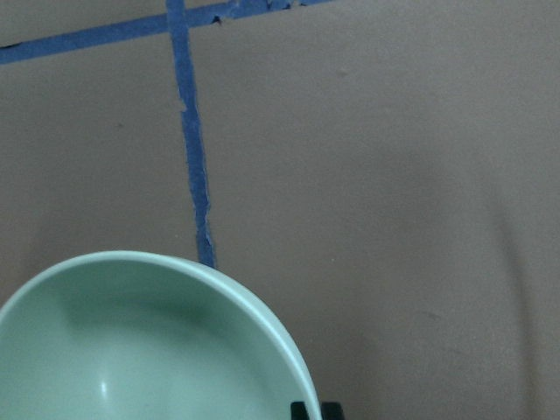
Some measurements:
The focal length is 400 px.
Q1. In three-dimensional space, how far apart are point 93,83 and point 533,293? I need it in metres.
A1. 0.246 metres

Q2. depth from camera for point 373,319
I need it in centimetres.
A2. 19.9 centimetres

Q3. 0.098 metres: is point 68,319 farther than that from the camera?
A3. Yep

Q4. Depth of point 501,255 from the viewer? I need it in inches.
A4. 7.6 inches

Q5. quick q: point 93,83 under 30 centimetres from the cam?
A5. Yep

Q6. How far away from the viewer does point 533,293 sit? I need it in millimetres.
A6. 191 millimetres

